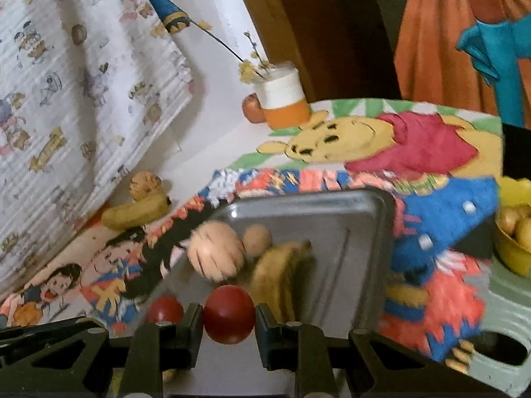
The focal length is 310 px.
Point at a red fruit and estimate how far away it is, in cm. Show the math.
Position in the image: (228, 315)
Opposite edges: (228, 285), (228, 344)
Size in the image = 344 - 285 = 59 px
Physical size ≈ 2.5 cm
Distance = focal length × physical size / size in the image = 310 × 2.5 / 59 = 13.1 cm
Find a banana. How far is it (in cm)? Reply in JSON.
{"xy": [154, 207], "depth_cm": 41.3}
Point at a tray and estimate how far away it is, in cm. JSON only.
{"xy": [348, 227], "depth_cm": 25.5}
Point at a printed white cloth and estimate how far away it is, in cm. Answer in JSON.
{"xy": [28, 98], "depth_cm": 32.8}
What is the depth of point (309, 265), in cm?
24.4
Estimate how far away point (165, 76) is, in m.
0.456
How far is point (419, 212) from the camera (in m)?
0.223
